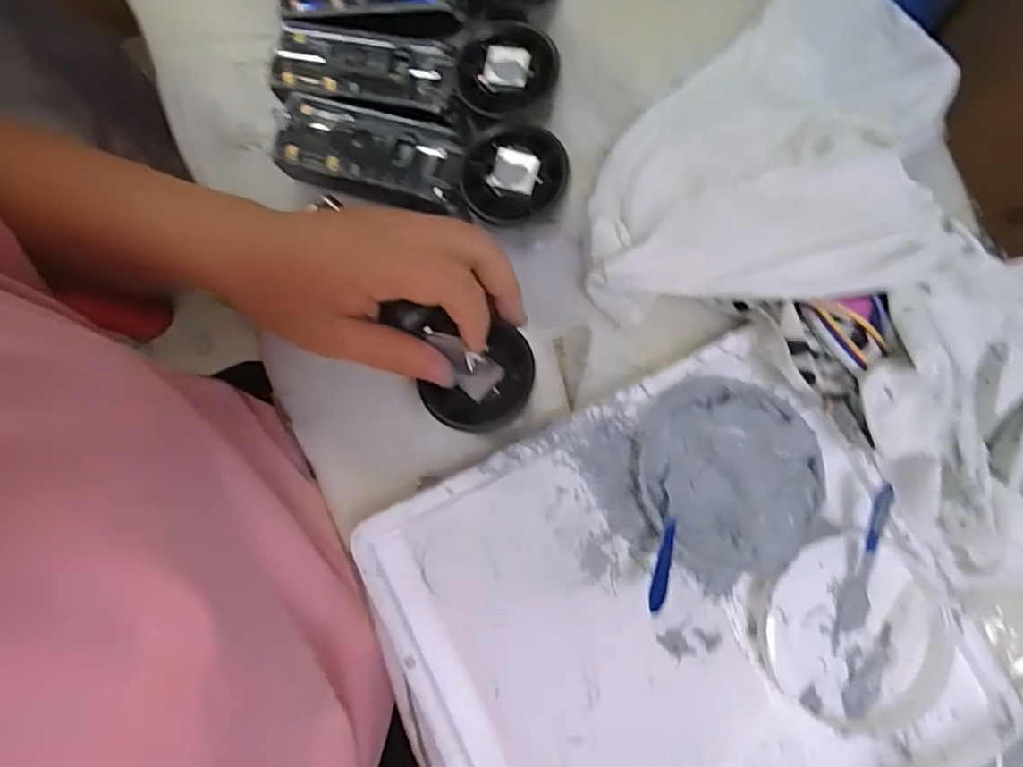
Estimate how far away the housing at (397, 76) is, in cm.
35.8
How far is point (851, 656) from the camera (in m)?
0.32
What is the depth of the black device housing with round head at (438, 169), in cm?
34.6
